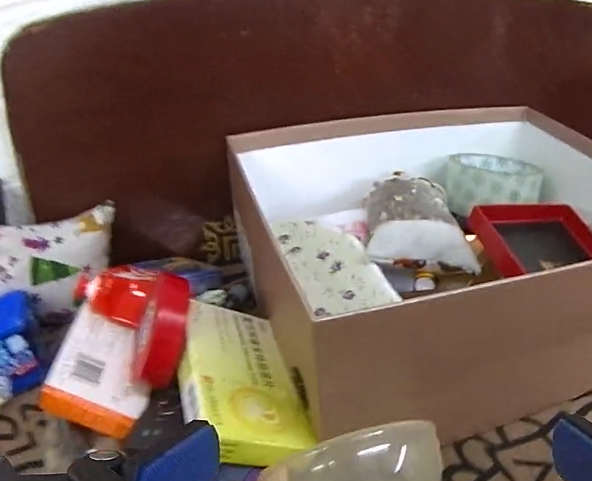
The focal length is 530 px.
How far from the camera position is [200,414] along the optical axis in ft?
0.852

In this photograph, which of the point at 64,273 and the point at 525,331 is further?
the point at 64,273

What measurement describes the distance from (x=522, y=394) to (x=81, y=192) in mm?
391

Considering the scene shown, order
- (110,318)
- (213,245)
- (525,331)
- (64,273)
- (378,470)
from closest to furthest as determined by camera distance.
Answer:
1. (378,470)
2. (525,331)
3. (110,318)
4. (64,273)
5. (213,245)

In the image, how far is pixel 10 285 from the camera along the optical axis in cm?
38.5

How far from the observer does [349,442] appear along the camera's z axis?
0.679 feet

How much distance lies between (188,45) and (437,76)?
23.1 centimetres

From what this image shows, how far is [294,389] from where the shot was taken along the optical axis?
0.313 metres

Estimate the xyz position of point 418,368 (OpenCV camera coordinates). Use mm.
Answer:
(60, 63, 252)

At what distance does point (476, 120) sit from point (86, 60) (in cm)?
36.7

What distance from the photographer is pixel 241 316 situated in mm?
362

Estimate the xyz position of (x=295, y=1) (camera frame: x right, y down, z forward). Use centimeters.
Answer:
(-0.7, -20.5, 42.2)

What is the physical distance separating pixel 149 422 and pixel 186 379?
38 mm

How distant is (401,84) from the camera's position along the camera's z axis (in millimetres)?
474

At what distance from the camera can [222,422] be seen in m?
0.259

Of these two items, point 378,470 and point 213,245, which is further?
point 213,245

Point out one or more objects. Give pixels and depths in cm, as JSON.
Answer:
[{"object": "tape roll", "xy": [493, 178], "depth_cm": 43.7}, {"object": "yellow box", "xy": [242, 389], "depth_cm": 29.1}, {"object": "brown cardboard box", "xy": [507, 340], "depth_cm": 26.0}, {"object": "red tray", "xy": [537, 235], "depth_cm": 38.3}, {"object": "orange box", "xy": [95, 374], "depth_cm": 32.6}, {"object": "small floral pillow", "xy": [43, 247], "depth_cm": 40.6}]

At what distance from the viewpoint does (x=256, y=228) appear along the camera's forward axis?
0.345m
